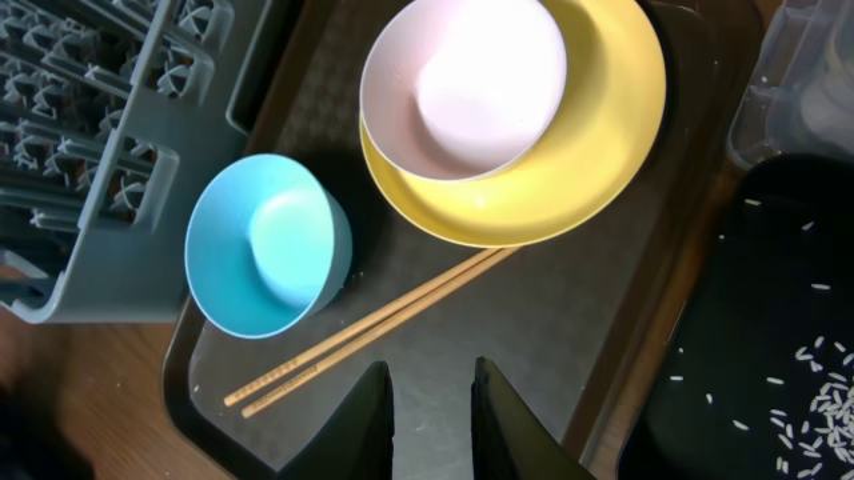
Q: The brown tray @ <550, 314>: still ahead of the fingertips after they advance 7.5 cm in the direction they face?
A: yes
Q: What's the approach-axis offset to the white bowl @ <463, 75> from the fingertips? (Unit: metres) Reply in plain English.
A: Depth-wise, along the approach, the white bowl @ <463, 75> lies in front of the fingers by 0.237 m.
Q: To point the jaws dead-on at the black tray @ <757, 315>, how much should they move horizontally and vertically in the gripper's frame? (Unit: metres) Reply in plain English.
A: Aligning the claw with the black tray @ <757, 315> in gripper coordinates takes 0.173 m right and 0.058 m down.
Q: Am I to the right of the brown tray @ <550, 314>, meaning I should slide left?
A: no
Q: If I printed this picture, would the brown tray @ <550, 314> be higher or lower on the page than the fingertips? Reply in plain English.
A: The brown tray @ <550, 314> is higher in the picture.
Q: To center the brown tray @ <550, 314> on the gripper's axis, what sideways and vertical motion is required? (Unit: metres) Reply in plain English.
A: The sideways and vertical offset from the gripper's axis to the brown tray @ <550, 314> is 0.075 m right and 0.077 m down.
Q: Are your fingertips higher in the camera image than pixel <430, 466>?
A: Yes.
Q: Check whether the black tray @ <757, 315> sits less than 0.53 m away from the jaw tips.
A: yes
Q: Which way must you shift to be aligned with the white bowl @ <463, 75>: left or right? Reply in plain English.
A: The white bowl @ <463, 75> lies to the gripper's right.
